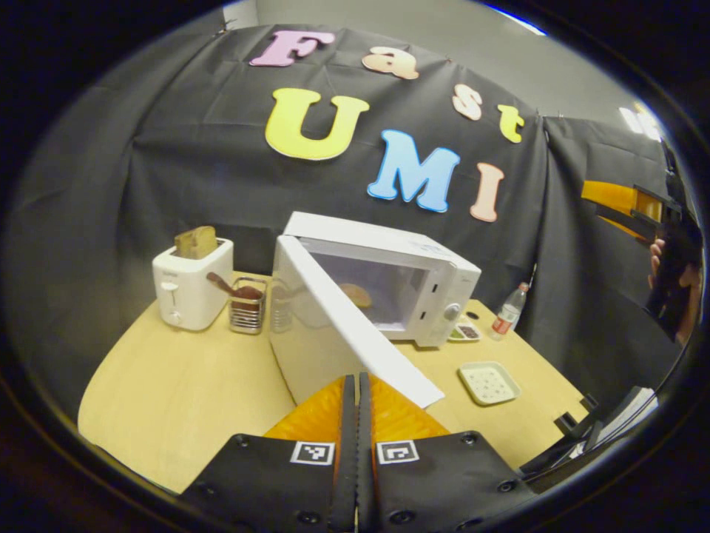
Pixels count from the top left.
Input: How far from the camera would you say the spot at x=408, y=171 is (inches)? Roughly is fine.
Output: 33 inches.
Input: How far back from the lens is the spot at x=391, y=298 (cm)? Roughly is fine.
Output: 69 centimeters.
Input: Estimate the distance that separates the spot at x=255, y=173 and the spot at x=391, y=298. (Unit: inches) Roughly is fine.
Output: 25 inches.
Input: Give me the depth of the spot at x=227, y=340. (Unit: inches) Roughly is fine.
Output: 18 inches.
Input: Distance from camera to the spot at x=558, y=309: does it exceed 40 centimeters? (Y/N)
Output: Y.
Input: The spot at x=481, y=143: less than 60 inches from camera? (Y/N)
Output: Y.
